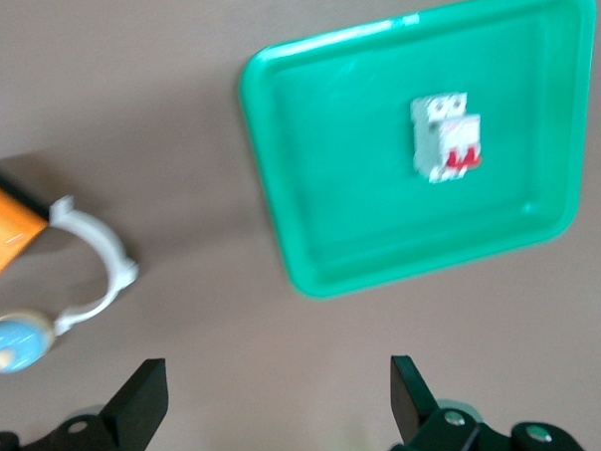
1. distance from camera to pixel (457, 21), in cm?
Approximately 33.6 cm.
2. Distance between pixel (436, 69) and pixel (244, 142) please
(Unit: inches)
Approximately 8.0 in.
